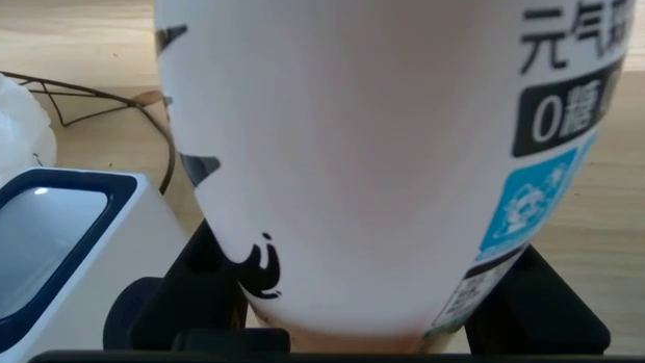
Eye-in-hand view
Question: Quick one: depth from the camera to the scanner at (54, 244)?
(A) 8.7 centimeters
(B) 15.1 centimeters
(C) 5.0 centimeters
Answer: (B)

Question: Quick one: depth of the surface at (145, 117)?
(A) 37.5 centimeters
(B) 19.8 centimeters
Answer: (A)

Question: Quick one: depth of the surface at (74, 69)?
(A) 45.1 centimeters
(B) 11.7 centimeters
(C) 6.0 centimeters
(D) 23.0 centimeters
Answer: (A)

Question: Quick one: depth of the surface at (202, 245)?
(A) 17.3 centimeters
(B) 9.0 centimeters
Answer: (B)

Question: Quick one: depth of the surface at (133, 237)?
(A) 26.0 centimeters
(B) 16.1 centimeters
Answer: (B)

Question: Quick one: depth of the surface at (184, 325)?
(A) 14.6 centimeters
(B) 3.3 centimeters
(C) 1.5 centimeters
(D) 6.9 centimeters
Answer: (D)

